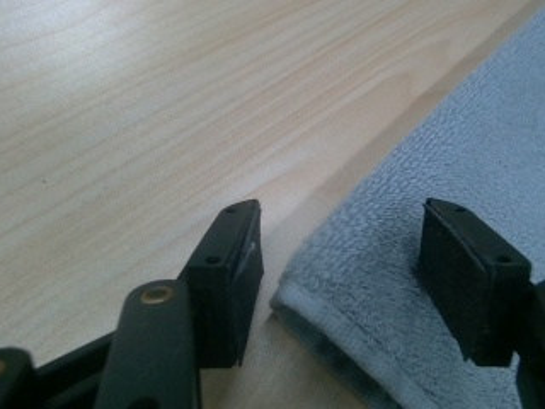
Depth estimate for the spot at column 367, row 201, please. Answer in cm. A rough figure will do. Return JSON.
Answer: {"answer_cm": 11}
Check if the spot at column 426, row 99 is closer to camera than the spot at column 493, row 375. Return JSON.
Answer: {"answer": false}
Which is farther out, the spot at column 344, row 348 or the spot at column 235, row 164? Return JSON.
Answer: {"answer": "spot at column 235, row 164"}
What's the distance from my viewpoint to the spot at column 423, row 241, in cm? A rough figure will do. Return JSON.
Answer: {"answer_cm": 10}
The spot at column 326, row 338: less than 7 cm from camera? Return JSON.
Answer: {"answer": false}
How far is the spot at column 493, row 375 to the spot at column 326, row 338, in cm? A rough figure will do. Return JSON.
Answer: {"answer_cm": 5}
